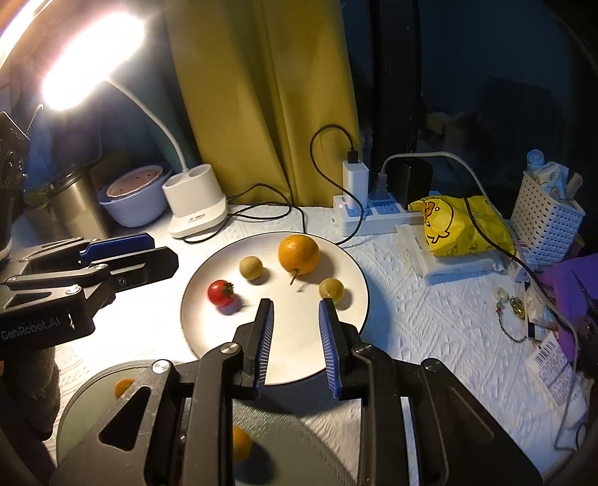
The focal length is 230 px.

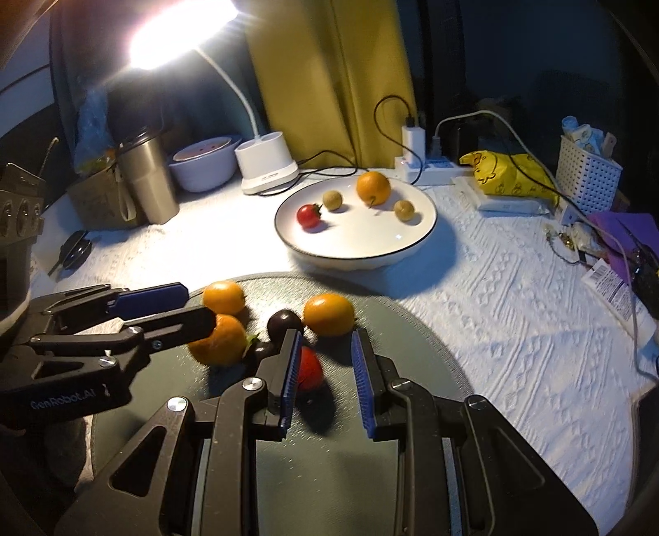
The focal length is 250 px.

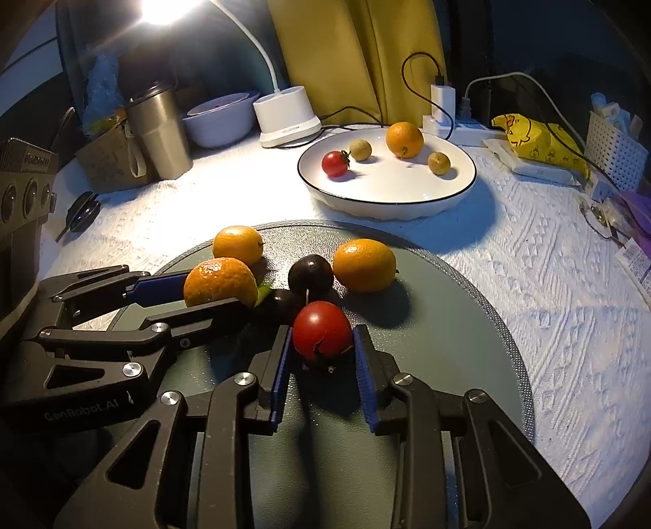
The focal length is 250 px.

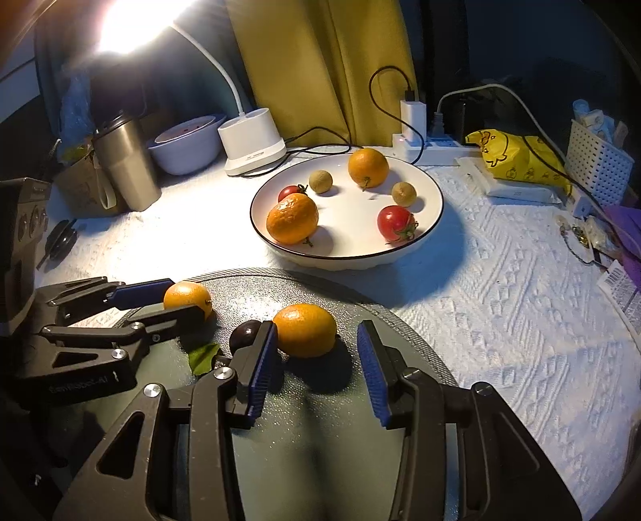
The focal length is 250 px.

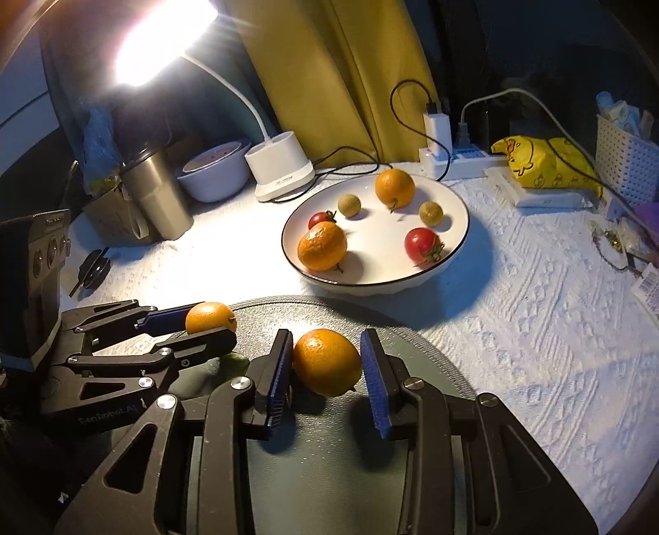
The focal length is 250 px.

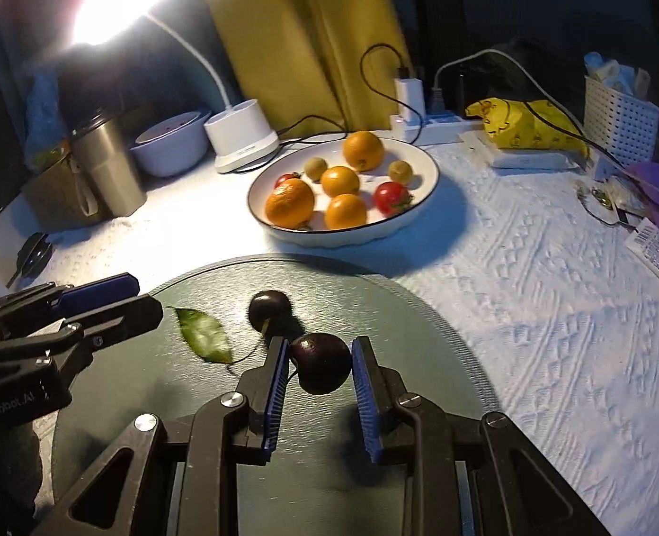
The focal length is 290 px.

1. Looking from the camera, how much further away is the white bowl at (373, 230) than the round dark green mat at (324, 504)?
9.7 centimeters
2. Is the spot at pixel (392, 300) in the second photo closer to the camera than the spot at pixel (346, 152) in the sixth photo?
yes
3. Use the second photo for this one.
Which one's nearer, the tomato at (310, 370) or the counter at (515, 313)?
the tomato
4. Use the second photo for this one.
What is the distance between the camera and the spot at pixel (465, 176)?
32.8 centimeters
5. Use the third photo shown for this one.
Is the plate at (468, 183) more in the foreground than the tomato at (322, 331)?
no
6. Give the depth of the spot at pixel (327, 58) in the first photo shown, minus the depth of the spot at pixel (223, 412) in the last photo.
12.8 centimeters
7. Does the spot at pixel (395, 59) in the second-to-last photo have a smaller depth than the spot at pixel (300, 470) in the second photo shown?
no
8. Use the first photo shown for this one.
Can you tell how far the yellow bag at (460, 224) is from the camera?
20.3 centimeters
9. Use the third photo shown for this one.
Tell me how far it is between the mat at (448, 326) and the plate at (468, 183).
12.5 centimeters
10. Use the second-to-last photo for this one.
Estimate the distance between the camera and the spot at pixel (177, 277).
29.4 centimeters
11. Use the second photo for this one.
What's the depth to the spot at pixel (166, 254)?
30.1 centimeters
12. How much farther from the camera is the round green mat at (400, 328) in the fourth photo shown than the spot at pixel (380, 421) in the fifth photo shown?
7.5 centimeters
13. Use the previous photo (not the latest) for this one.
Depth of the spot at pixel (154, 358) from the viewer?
10.3 centimeters
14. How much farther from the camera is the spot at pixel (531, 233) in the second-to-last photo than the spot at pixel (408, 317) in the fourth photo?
3.7 centimeters
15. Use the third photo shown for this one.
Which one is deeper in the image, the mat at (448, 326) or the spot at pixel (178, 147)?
the spot at pixel (178, 147)
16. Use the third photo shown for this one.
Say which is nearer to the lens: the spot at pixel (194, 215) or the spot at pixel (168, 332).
the spot at pixel (168, 332)
